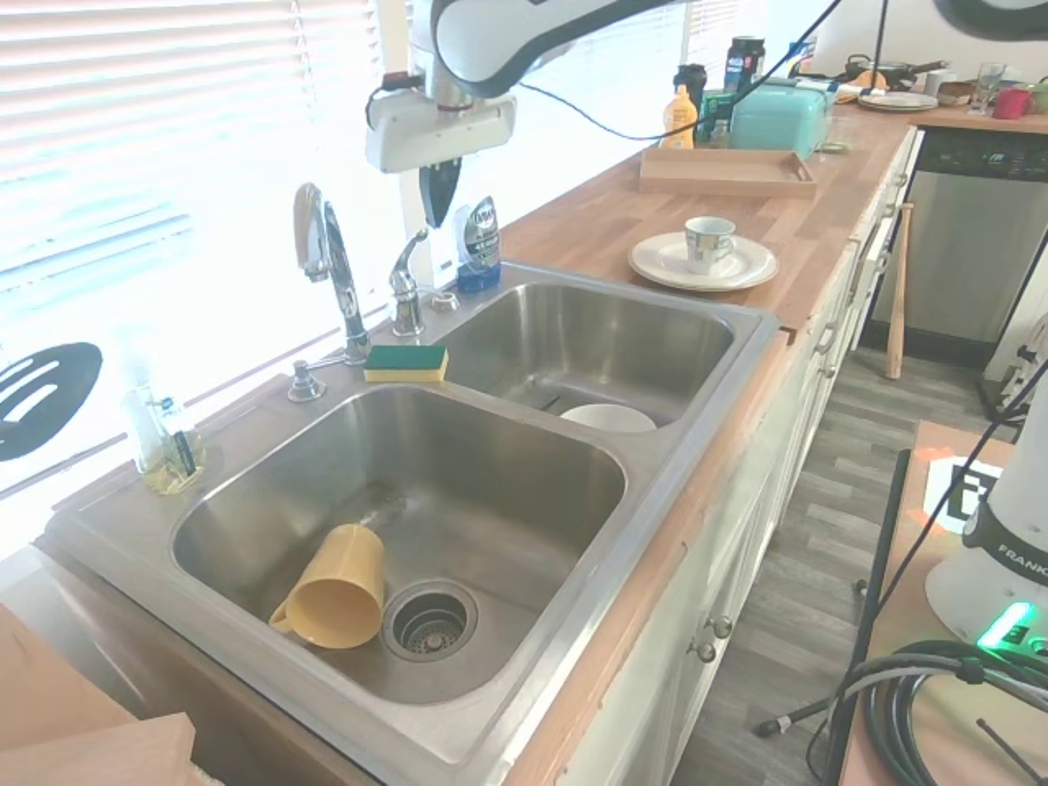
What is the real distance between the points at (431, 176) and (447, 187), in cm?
3.5
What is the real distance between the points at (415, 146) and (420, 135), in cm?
1.3
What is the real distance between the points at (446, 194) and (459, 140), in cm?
7.3
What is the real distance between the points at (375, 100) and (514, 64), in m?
0.187
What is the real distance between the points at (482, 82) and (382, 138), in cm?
16.4
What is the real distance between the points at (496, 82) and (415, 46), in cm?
15.8
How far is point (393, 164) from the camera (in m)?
0.715
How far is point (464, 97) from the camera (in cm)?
69.3
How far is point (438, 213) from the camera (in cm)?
82.1
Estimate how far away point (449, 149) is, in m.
0.757
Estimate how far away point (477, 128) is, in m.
0.767
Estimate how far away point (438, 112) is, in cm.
71.3
